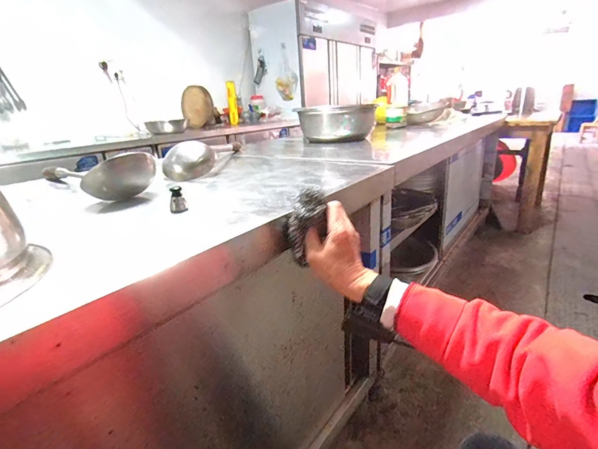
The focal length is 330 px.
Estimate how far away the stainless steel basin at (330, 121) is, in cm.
134.0
